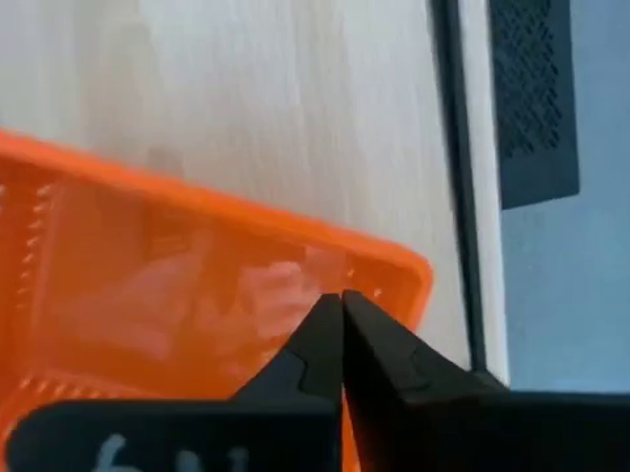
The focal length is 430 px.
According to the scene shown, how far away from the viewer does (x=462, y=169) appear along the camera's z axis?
0.234 meters

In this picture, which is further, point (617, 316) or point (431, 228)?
point (617, 316)

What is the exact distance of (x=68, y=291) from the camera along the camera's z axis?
0.181 m

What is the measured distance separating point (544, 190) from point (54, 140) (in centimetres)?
57.0

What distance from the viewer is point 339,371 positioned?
6.4 centimetres

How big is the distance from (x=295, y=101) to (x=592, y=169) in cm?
130.6

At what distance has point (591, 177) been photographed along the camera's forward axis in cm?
122.3

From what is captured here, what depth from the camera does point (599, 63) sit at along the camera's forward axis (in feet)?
3.819

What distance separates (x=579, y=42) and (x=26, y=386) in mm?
1403

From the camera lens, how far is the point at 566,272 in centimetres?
126.7

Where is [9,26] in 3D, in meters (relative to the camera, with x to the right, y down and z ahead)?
(-0.128, -0.088, 0.168)

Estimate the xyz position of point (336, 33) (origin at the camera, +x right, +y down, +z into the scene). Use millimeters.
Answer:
(9, -91, 189)

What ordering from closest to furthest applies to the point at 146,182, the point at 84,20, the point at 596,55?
the point at 146,182, the point at 84,20, the point at 596,55

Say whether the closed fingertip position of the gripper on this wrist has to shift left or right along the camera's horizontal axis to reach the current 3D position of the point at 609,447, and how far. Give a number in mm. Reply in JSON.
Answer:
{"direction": "right", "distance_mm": 18}

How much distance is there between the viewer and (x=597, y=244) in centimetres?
126.6

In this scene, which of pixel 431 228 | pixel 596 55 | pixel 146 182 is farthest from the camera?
pixel 596 55

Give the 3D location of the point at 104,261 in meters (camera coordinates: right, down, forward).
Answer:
(-0.093, 0.011, 0.181)

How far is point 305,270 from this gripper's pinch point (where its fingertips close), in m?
0.084

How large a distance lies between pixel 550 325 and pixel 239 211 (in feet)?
4.599

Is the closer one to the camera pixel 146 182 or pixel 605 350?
pixel 146 182

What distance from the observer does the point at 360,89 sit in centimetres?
19.5

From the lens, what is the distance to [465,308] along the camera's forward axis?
24.8cm

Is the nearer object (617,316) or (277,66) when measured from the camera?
(277,66)

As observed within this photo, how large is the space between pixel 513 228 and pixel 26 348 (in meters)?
1.245

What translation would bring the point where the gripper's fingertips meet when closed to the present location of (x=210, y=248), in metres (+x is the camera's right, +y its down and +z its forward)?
(-0.053, -0.013, 0.078)

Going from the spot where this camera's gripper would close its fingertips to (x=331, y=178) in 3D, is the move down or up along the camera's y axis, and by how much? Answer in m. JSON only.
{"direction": "up", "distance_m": 0.046}

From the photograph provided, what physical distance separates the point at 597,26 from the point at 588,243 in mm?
593
